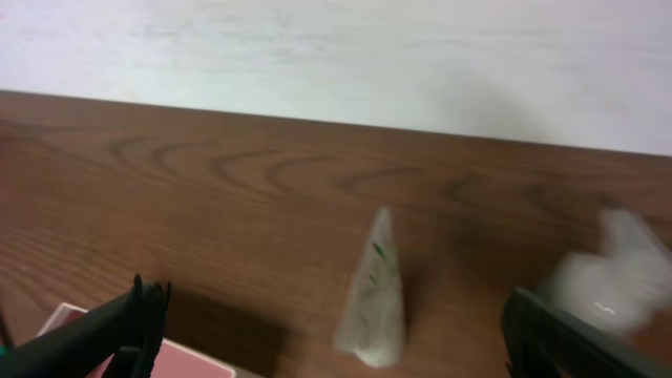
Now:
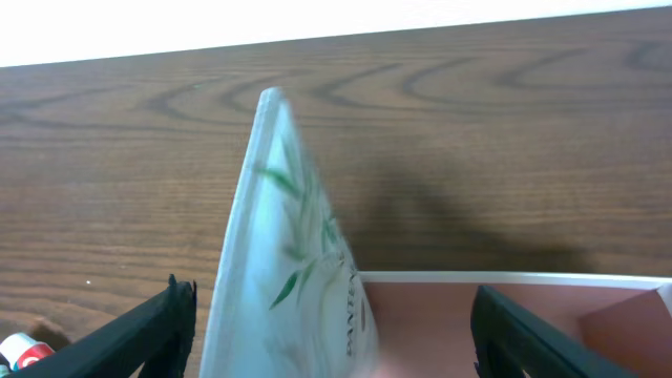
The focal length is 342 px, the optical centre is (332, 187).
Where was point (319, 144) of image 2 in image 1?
[192, 206]
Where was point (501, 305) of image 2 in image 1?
on the gripper
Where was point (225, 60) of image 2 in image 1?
[170, 120]
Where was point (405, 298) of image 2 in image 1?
hidden
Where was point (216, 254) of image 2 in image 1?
[96, 270]
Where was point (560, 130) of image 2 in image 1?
[353, 237]
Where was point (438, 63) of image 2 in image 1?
[306, 156]
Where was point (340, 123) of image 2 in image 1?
[213, 192]
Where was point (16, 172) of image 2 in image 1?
[18, 180]
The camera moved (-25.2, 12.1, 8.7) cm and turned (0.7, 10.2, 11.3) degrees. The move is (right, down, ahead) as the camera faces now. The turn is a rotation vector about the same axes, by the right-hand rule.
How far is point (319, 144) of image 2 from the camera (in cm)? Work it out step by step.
In image 1: (192, 206)
Lens distortion: small
With the camera's turn undone = (192, 206) rotated by (-0.7, -10.2, -11.3) degrees = (122, 248)
Shift in x = 122 - 319 = -197 px
Pixels from centre = 122 - 332 = -210 px
Depth = (focal length * move right - pixels from centre * move ahead) / shift = (342 * (-25.2) - (-210) * 8.7) / (-197) = (-8618.4 - (-1827)) / (-197) = -6791.4 / (-197) = 34.5 cm
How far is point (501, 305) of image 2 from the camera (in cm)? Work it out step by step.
In image 1: it moves with the camera, so can't triangulate
Estimated depth ~ 8.1 cm
